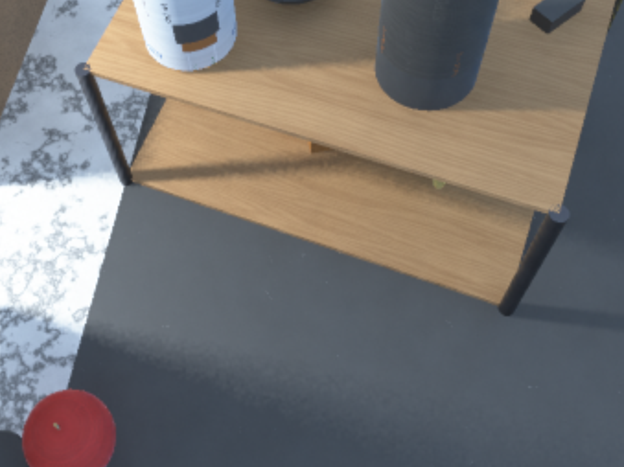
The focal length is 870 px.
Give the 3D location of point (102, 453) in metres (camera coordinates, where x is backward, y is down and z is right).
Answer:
(-0.684, 0.173, -0.165)

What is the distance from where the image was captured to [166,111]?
2.846 feet

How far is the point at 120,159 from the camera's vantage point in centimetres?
79.2

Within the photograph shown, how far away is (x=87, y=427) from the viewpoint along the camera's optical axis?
677 millimetres

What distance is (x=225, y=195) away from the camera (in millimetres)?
827

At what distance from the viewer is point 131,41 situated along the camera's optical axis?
680 mm

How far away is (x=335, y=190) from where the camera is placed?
0.830m

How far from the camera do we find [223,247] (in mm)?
811

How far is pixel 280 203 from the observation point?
2.703 ft

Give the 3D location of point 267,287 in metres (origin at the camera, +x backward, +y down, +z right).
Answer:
(-0.795, 0.049, -0.041)

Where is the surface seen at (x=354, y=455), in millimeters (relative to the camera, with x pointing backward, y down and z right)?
(-735, 179, 32)

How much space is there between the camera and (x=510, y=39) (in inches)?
26.67
